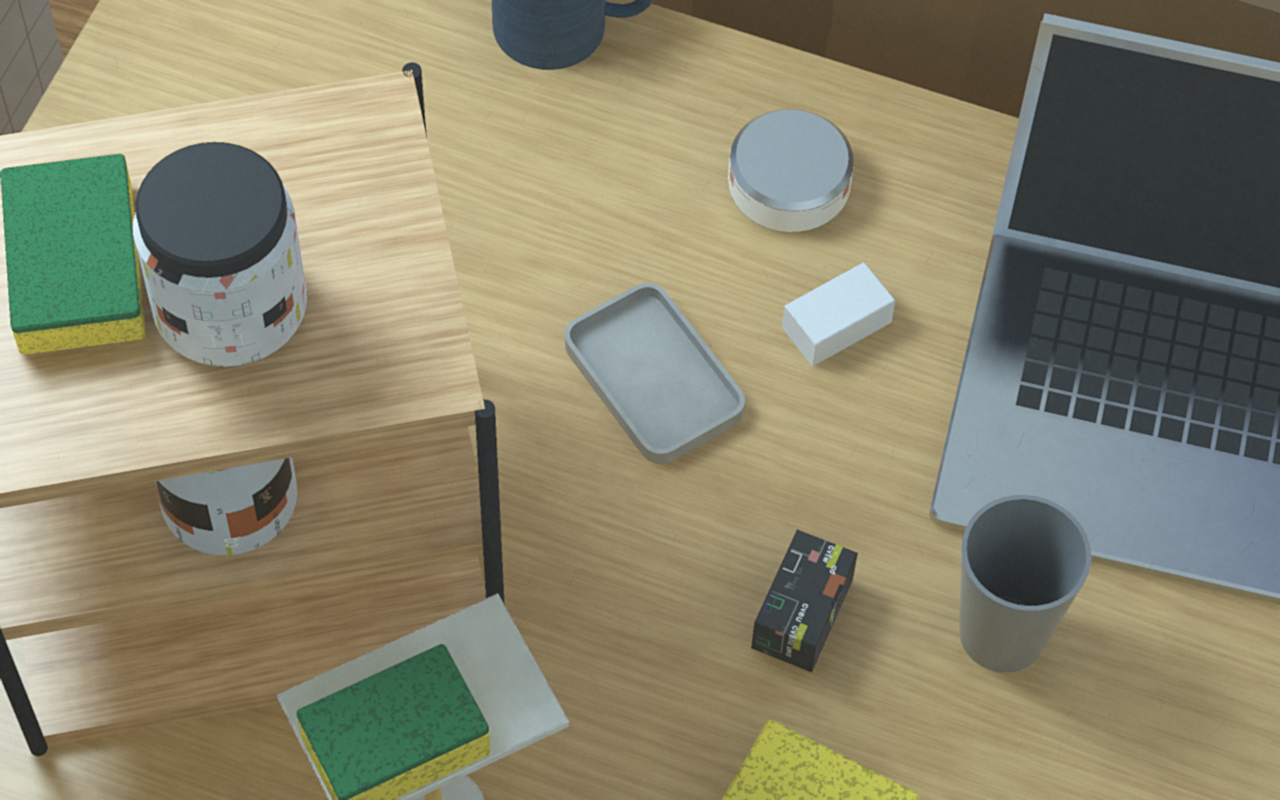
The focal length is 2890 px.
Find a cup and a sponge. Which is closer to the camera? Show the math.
Cup: at (1018, 570), depth ≈ 182.3 cm
Sponge: at (395, 729), depth ≈ 158.1 cm
Depths: 158.1 < 182.3
Answer: sponge
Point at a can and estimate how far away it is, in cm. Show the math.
Pixel: (790, 170)
Edges: (729, 162), (851, 178)
Span in the image = √((851 − 729)² + (178 − 162)²) = 123 px
Real span ≈ 8.4 cm
Distance from the camera = focal length × real span / span in the image = 2890 × 8.4 / 123 = 197.4 cm
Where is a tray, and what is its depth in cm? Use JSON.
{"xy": [654, 373], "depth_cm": 192.8}
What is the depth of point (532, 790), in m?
1.78
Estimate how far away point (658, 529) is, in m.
1.87
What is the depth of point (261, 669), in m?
1.80
